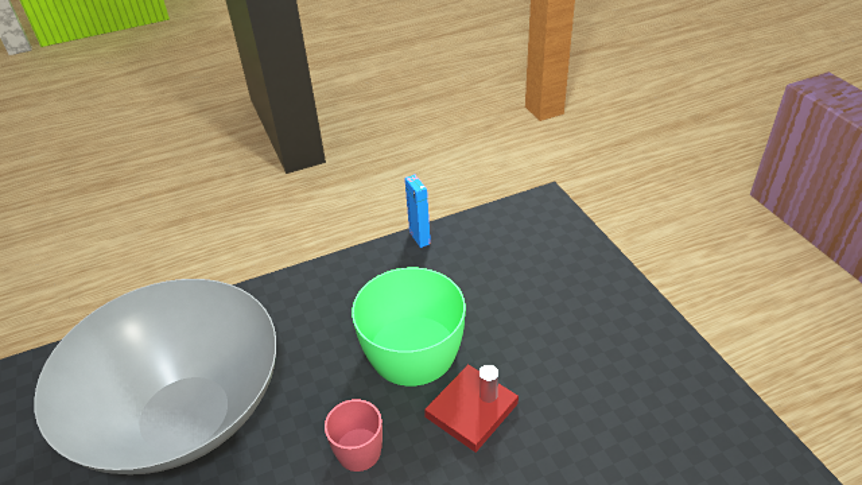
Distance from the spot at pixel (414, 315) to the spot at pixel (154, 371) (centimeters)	25.4
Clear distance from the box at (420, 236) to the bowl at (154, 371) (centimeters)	20.3
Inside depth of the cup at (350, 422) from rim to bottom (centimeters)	3.7
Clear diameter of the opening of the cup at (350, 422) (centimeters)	4.3
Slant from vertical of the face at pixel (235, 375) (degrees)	48
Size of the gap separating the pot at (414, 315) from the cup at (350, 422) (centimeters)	4.3
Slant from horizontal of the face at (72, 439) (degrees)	56
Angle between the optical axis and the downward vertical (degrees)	47
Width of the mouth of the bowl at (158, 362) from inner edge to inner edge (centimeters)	19.4
